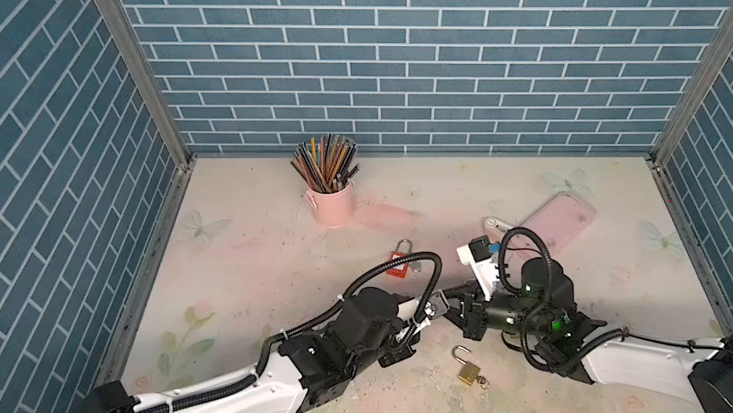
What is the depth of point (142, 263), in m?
1.093
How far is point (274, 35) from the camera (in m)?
1.017
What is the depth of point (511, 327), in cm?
74.4
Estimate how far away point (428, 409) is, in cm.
85.2
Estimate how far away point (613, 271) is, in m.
1.049
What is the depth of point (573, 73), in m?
1.094
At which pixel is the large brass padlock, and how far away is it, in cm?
(468, 373), 88.2 cm
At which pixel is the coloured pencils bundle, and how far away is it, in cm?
(327, 163), 105.4 cm
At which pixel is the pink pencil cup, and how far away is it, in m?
(335, 210), 1.067 m
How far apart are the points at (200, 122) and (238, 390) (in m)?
0.839
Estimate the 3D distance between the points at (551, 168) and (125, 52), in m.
0.971
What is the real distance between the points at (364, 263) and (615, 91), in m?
0.681
